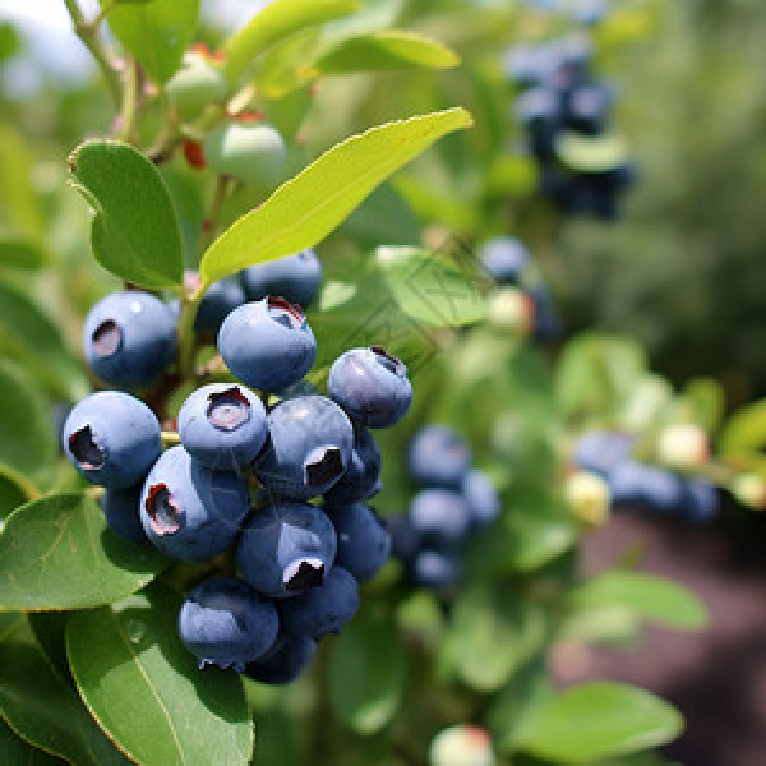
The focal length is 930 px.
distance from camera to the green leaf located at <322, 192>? Roughly 0.131 m.
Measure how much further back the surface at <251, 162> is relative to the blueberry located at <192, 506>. It's 0.028 m deeper.
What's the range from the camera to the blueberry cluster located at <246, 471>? Approximately 0.140 m.
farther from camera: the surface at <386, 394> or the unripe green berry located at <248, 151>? The unripe green berry located at <248, 151>, I'd say.
